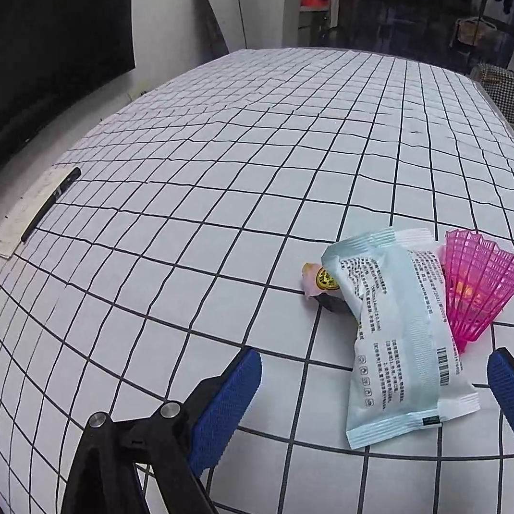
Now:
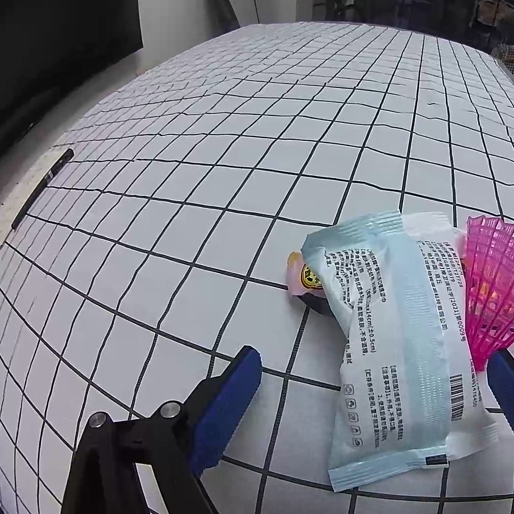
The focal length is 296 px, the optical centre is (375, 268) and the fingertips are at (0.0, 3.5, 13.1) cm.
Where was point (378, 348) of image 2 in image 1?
[382, 327]
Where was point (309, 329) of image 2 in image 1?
[322, 324]
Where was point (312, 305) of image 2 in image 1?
[325, 304]
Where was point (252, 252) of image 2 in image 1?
[270, 265]
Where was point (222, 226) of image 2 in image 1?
[240, 243]
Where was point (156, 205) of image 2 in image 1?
[176, 224]
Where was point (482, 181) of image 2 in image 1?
[459, 201]
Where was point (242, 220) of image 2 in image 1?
[258, 238]
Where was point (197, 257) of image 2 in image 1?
[221, 269]
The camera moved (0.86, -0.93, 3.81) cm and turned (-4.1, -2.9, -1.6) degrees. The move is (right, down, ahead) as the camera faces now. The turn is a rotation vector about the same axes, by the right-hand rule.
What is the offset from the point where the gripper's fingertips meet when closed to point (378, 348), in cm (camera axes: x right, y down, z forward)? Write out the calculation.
Same point in image 1: (382, 327)
Lens distortion: small
With the camera's turn undone = (382, 327) rotated by (4.1, 2.9, 1.6) degrees = (396, 306)
Disparity in y = 306 - 348 = -42 px
Pixels from centre = 306 - 268 = 38 px
Depth = (focal length * move down - pixels from centre * move ahead) / disparity = (296 * (-0.93) - 38 * 3.81) / (-42) = (-275.28 - 144.78) / (-42) = -420.06 / (-42) = 10.0 cm
Right of the camera = (x - centre x) * depth / focal length = (378 - 375) * 10.0 / 296 = 0.1 cm
Down from the camera = (y - centre y) * depth / focal length = (348 - 268) * 10.0 / 296 = 2.7 cm
Offset = (right, down, depth) - fingertips = (0.1, 2.7, 10.0) - (0.0, 3.5, 13.1) = (0.1, -0.8, -3.1) cm
Between the fingers? maybe
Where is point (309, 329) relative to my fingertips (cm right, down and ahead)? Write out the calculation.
Same point in image 1: (322, 324)
Lens distortion: small
With the camera's turn undone = (322, 324) rotated by (4.1, 2.9, 1.6) degrees = (337, 301)
Disparity in x = 337 - 309 = 28 px
Pixels from centre = 337 - 375 = -38 px
Depth = (focal length * move right - pixels from centre * move ahead) / disparity = (296 * 0.86 - (-38) * 3.81) / 28 = (254.56 - (-144.78)) / 28 = 399.34 / 28 = 14.3 cm
Right of the camera = (x - centre x) * depth / focal length = (309 - 375) * 14.3 / 296 = -3.2 cm
Down from the camera = (y - centre y) * depth / focal length = (329 - 268) * 14.3 / 296 = 2.9 cm
Offset = (right, down, depth) - fingertips = (-3.2, 2.9, 14.3) - (0.0, 3.5, 13.1) = (-3.2, -0.6, 1.2) cm
Between the fingers? maybe
